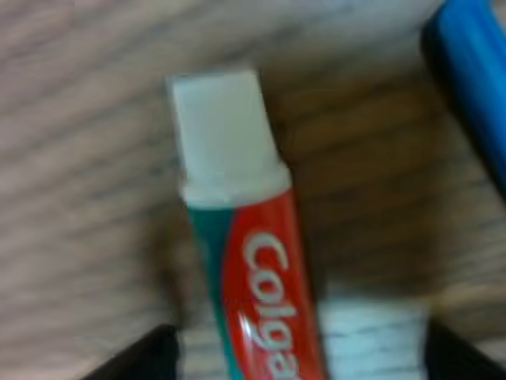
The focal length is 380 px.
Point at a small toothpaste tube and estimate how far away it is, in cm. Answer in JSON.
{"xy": [237, 198], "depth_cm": 7.1}
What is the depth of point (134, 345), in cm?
7.9
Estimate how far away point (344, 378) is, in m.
0.11
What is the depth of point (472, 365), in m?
0.07
